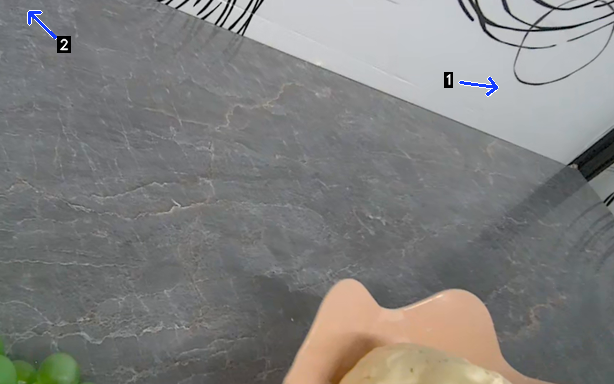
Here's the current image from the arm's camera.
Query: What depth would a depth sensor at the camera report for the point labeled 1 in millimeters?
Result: 763
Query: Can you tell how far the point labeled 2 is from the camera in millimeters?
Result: 362
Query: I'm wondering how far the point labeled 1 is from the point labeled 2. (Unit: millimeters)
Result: 620
